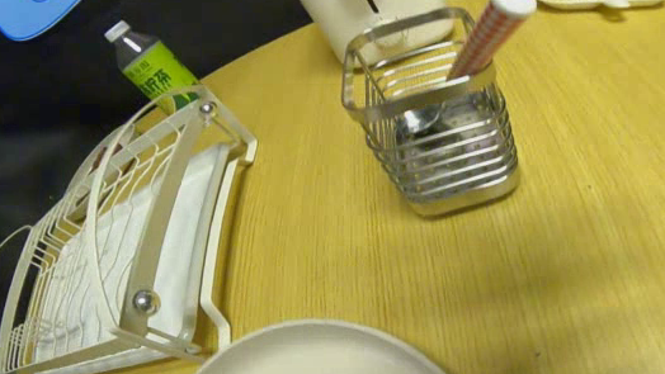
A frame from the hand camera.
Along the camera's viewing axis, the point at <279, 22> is 66.3 cm out.
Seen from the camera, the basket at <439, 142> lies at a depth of 20.2 cm.
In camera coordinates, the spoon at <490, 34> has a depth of 12.8 cm.
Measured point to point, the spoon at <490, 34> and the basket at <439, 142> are 8.3 cm apart.
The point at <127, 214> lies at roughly 44.2 cm from the camera.
